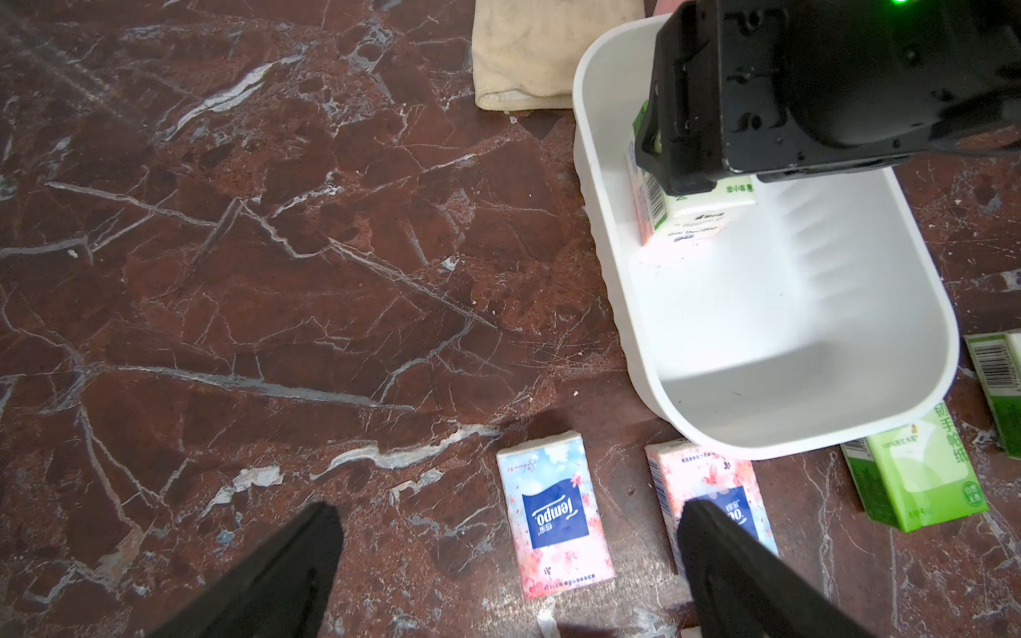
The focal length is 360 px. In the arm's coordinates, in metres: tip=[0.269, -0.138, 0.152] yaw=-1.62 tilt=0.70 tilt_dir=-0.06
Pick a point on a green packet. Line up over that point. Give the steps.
Green packet: at (912, 472)
Where the gripper would land: (507, 459)
Error right in the picture ≈ 0.232 m
Error up in the picture ≈ -0.008 m
Picture right, in the arm's axes = (cos(yaw), sin(yaw)) = (cos(-1.62), sin(-1.62)) = (-0.049, -0.999)
Picture up, in the arm's axes = (-sin(yaw), cos(yaw)) = (0.999, -0.049)
Move = error right × picture right + error up × picture up = 0.232 × (-0.049, -0.999) + (-0.008) × (0.999, -0.049) = (-0.019, -0.231) m
Goal = tip + move = (0.269, -0.138) + (-0.019, -0.231) = (0.250, -0.369) m
Length of the move = √((-0.019)² + (-0.231)²) = 0.232 m
Lined up to begin with (within 0.02 m)? 0.232 ≥ 0.02, so no
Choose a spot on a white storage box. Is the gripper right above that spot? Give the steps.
White storage box: at (788, 335)
Where the gripper would land: (507, 459)
Error right in the picture ≈ 0.194 m
Error up in the picture ≈ 0.072 m
Picture right, in the arm's axes = (cos(yaw), sin(yaw)) = (cos(-1.62), sin(-1.62)) = (-0.049, -0.999)
Picture up, in the arm's axes = (-sin(yaw), cos(yaw)) = (0.999, -0.049)
Move = error right × picture right + error up × picture up = 0.194 × (-0.049, -0.999) + 0.072 × (0.999, -0.049) = (0.062, -0.197) m
Goal = tip + move = (0.269, -0.138) + (0.062, -0.197) = (0.331, -0.335) m
Length of the move = √(0.062² + (-0.197)²) = 0.207 m
Lined up (within 0.02 m)? 0.207 ≥ 0.02, so no
